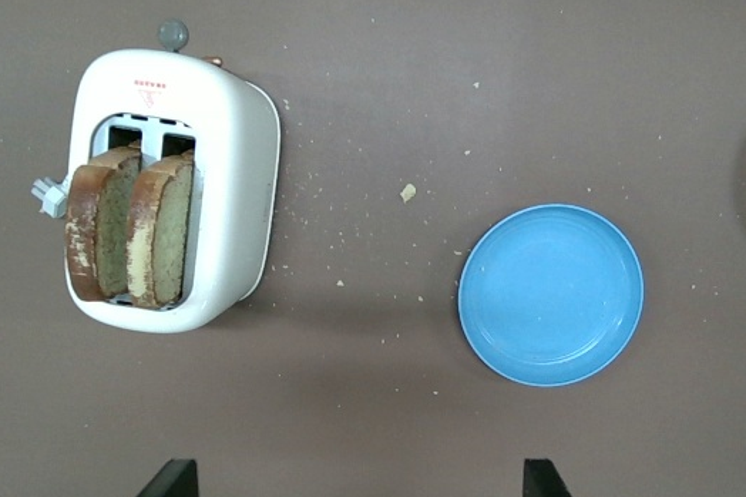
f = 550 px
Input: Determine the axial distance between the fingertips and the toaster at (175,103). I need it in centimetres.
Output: The toaster at (175,103): 26.4 centimetres.
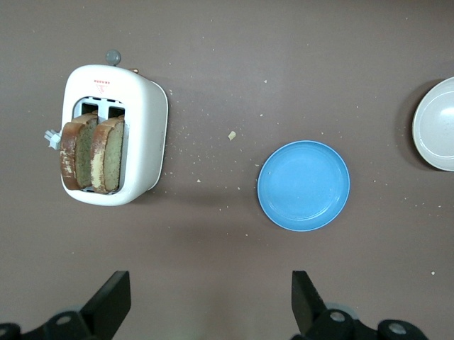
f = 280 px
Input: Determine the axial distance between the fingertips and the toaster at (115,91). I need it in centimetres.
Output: The toaster at (115,91): 26.5 centimetres.
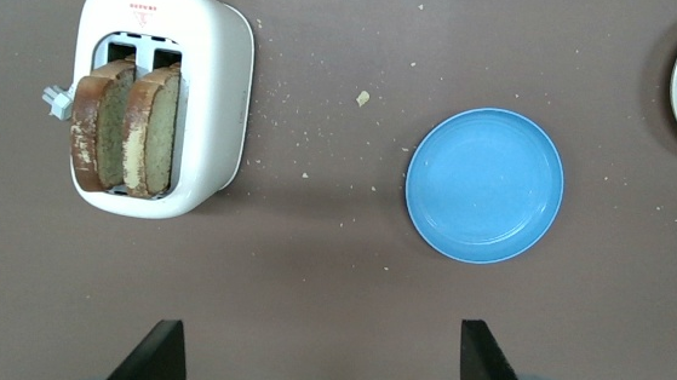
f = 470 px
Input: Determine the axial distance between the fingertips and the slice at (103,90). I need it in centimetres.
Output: The slice at (103,90): 21.1 centimetres.
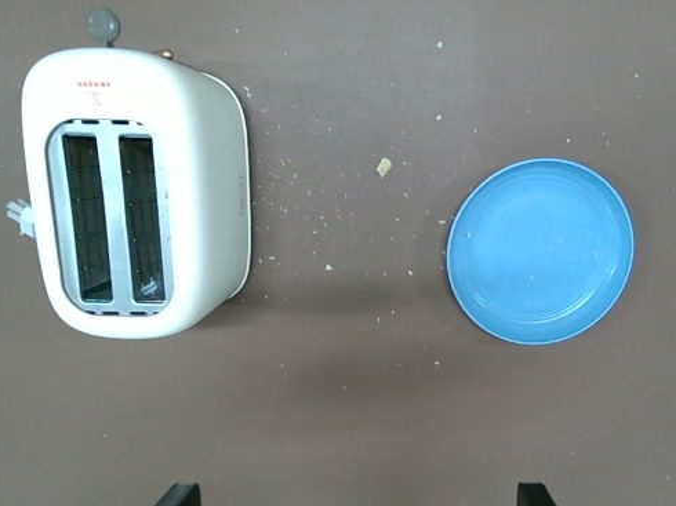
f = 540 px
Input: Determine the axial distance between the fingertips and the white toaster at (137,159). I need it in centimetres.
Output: The white toaster at (137,159): 26.6 centimetres.
